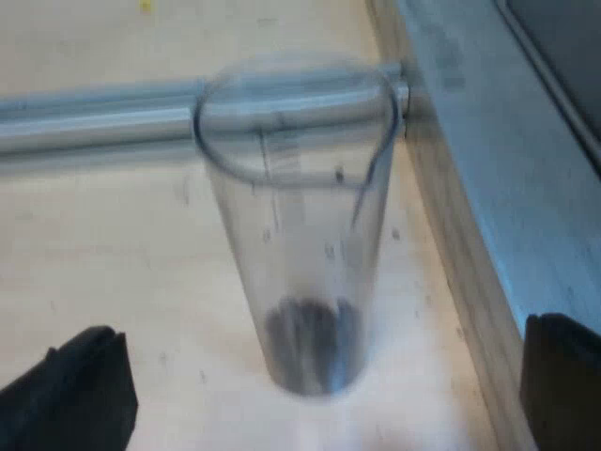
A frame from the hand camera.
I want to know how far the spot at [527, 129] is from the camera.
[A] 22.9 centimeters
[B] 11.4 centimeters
A
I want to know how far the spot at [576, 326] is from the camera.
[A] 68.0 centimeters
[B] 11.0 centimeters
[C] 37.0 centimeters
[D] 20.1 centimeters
B
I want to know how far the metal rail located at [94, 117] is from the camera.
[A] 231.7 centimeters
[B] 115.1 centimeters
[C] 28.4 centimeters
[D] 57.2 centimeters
C
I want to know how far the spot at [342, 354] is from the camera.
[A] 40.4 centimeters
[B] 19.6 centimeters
B
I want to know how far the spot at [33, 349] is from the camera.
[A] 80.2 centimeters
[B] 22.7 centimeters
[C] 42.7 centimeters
B
